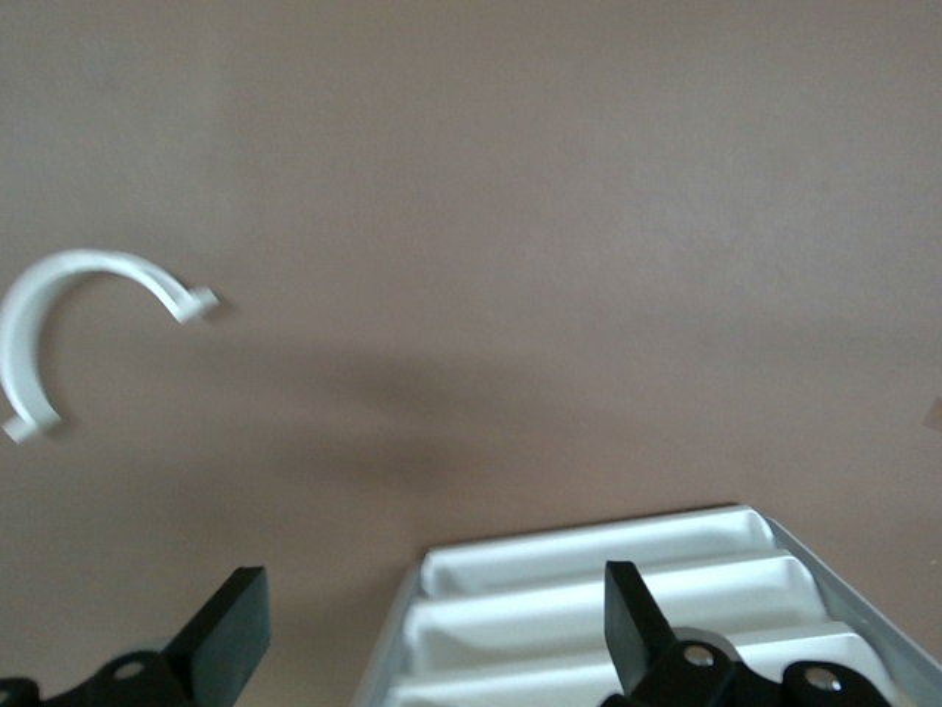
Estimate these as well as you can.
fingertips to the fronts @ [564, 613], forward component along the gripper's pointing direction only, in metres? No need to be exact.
0.20
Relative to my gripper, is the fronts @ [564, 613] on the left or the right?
right
